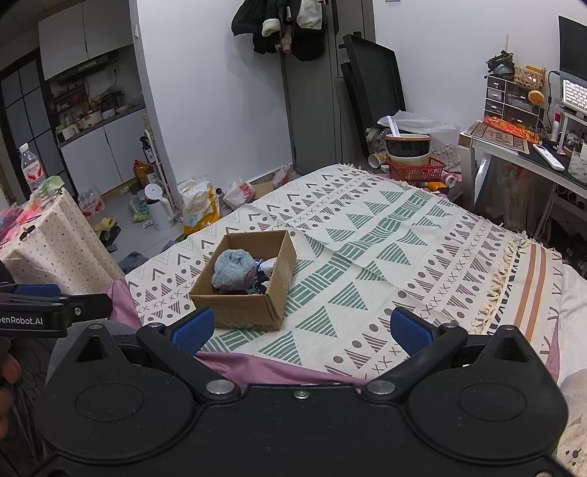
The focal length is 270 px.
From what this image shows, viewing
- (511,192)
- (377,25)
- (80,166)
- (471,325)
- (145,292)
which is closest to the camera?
(471,325)

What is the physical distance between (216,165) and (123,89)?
175.5 cm

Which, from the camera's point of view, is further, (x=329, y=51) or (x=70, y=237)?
(x=329, y=51)

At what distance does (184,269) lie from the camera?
0.657 metres

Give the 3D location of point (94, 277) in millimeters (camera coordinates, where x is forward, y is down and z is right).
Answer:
(701, 118, -675)

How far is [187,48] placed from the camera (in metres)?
1.145

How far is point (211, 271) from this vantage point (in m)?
0.527

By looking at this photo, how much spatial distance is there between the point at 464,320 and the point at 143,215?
1.955 metres

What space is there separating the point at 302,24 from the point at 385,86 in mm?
522

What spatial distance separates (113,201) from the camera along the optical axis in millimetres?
2094

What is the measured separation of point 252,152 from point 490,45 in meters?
1.549

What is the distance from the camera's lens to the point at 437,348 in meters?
0.072

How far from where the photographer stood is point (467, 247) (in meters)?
0.563

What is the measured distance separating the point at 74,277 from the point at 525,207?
1.512 metres

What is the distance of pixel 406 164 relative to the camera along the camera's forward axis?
32.42 inches

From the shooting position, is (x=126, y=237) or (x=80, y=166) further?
(x=80, y=166)

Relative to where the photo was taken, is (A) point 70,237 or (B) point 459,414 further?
(A) point 70,237

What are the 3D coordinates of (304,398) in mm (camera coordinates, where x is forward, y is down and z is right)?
(54, 35, 1)

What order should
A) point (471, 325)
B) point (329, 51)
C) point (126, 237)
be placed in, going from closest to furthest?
point (471, 325)
point (329, 51)
point (126, 237)

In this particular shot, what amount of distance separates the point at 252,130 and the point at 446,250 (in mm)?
1506

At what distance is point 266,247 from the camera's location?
60.3cm

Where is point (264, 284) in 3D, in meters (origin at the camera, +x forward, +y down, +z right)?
(0.517, 0.082, -0.070)

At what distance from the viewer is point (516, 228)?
0.811m
